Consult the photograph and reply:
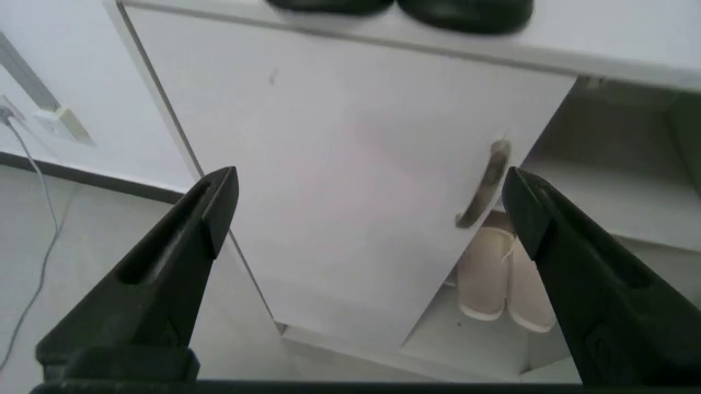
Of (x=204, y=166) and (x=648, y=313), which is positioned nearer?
(x=648, y=313)

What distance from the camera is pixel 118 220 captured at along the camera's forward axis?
3.368 ft

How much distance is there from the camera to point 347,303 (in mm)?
572

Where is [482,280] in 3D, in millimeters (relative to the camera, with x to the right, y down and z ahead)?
(218, 142, 589)

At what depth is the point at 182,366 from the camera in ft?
0.19

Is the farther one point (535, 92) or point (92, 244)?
point (92, 244)

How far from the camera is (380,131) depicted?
260 mm

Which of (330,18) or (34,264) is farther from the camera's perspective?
(34,264)

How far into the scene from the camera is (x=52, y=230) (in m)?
1.01

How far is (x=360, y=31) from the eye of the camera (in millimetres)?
202

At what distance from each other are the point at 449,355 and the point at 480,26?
2.354ft

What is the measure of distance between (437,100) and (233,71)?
0.14 metres

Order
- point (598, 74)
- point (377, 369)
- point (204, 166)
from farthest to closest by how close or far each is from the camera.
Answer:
point (377, 369) → point (204, 166) → point (598, 74)

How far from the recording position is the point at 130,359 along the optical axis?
0.06 metres

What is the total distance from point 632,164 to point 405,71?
0.43 m

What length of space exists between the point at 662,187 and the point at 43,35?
104.2cm

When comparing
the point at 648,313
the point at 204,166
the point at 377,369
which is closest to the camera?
the point at 648,313

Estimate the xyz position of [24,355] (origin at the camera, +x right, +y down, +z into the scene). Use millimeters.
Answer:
(-784, 389, 857)

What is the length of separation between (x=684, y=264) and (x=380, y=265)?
35.5 centimetres

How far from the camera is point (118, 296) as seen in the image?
0.07 metres

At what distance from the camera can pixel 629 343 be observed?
7.0 centimetres

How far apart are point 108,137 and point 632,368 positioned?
1043 mm

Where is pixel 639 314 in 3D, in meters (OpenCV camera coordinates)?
(0.056, 0.023, 0.069)
